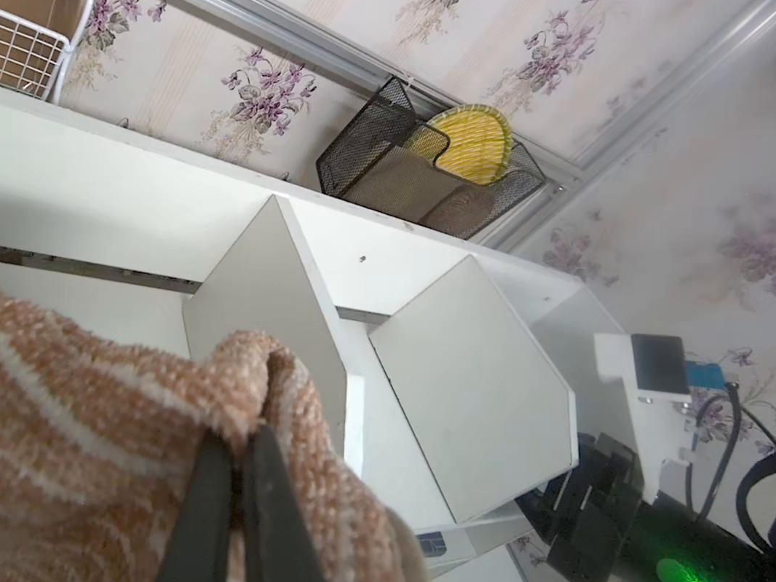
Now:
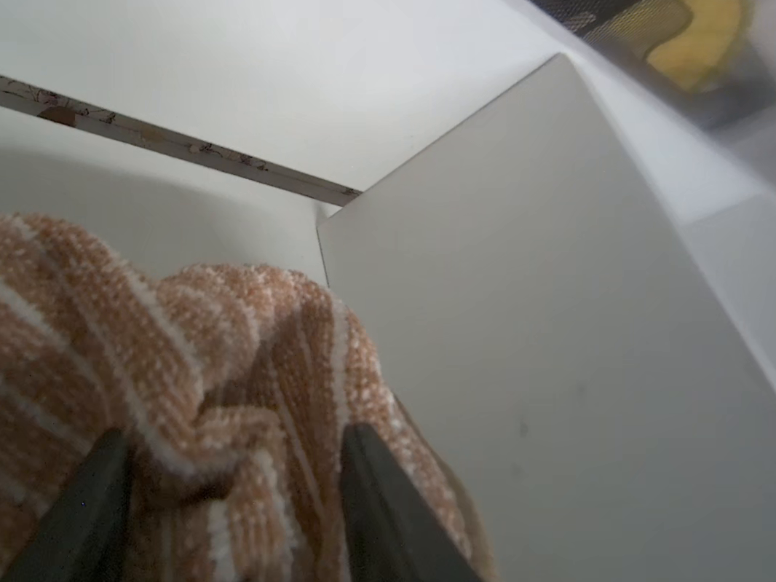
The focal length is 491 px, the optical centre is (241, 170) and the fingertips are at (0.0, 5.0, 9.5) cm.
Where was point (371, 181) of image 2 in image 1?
[205, 275]
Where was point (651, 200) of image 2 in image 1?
[315, 268]
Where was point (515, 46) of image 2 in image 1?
[247, 195]
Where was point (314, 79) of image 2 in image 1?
[149, 222]
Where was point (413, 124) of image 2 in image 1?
[212, 239]
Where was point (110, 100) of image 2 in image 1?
[45, 249]
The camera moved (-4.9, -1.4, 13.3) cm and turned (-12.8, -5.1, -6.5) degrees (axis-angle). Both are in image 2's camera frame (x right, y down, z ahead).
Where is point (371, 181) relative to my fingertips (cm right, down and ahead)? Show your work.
Same point in image 1: (205, 275)
Lens distortion: small
With the camera's turn undone = (205, 275) rotated by (12.8, 5.1, 6.5) degrees = (244, 162)
Disparity in x = 244 - 371 = -127 px
Pixels from centre = 244 - 241 = 3 px
Depth = (focal length · move right - pixels from centre · move ahead) / disparity = (491 · (-4.9) - 3 · 13.3) / (-127) = (-2405.9 - 39.9) / (-127) = -2445.8 / (-127) = 19.3 cm
Right of the camera = (x - centre x) · depth / focal length = (371 - 241) · 19.3 / 491 = 5.1 cm
Down from the camera = (y - centre y) · depth / focal length = (181 - 170) · 19.3 / 491 = 0.4 cm
Offset = (right, down, depth) - fingertips = (5.1, 0.4, 19.3) - (0.0, 5.0, 9.5) = (5.1, -4.6, 9.8) cm
Would closing now pinch that exact spot? no
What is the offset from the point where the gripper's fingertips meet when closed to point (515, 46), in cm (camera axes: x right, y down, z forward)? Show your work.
Same point in image 1: (247, 195)
Lens distortion: small
With the camera's turn undone = (247, 195) rotated by (12.8, 5.1, 6.5) degrees = (295, 88)
Disparity in x = 295 - 515 = -220 px
Pixels from centre = 295 - 241 = 54 px
Depth = (focal length · move right - pixels from centre · move ahead) / disparity = (491 · (-4.9) - 54 · 13.3) / (-220) = (-2405.9 - 718.2) / (-220) = -3124.1 / (-220) = 14.2 cm
Right of the camera ≈ 7.9 cm
Down from the camera ≈ -3.4 cm
Offset = (right, down, depth) - fingertips = (7.9, -3.4, 14.2) - (0.0, 5.0, 9.5) = (7.9, -8.4, 4.7) cm
Would closing now pinch that exact spot? no
